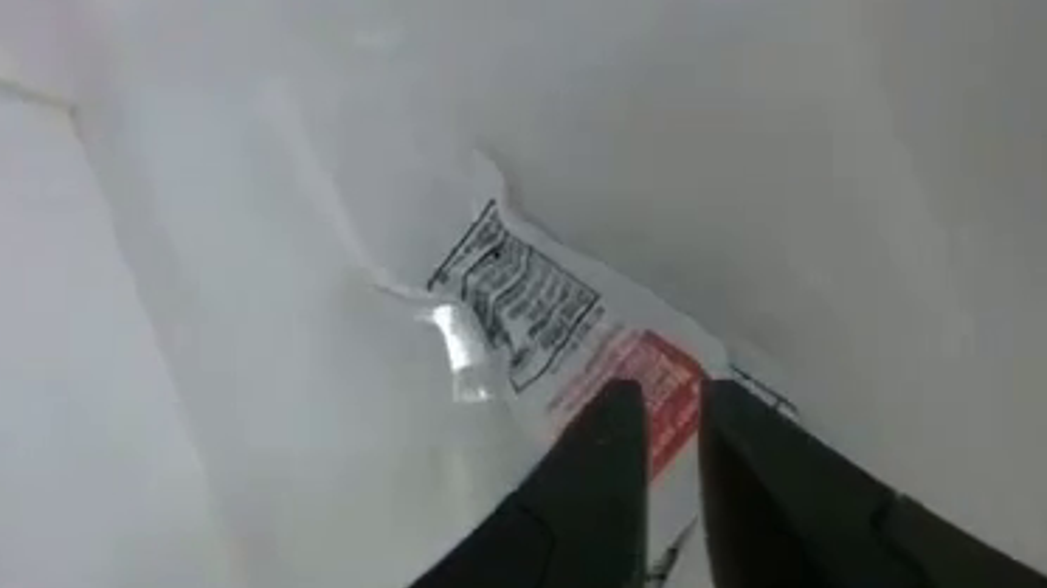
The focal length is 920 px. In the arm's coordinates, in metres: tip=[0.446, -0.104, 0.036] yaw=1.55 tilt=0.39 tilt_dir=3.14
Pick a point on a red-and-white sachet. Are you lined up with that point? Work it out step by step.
Red-and-white sachet: pixel (550, 336)
Going straight down, the gripper lands at: (671, 399)
Error right in the picture ~ -0.019 m
Error up in the picture ~ 0.011 m
Picture right, in the arm's axes = (cos(yaw), sin(yaw)) = (cos(1.55), sin(1.55)) = (0.021, 1.000)
Picture up, in the arm's axes = (-sin(yaw), cos(yaw)) = (-1.000, 0.021)
Move = error right * picture right + error up * picture up = -0.019 * (0.021, 1.000) + 0.011 * (-1.000, 0.021) = (-0.011, -0.019) m
Target = tip + move = (0.446, -0.104) + (-0.011, -0.019) = (0.435, -0.123) m
Distance to move = sqrt((-0.011)**2 + (-0.019)**2) = 0.022 m
Lined up (within 0.02 m)? 0.022 >= 0.02, so no
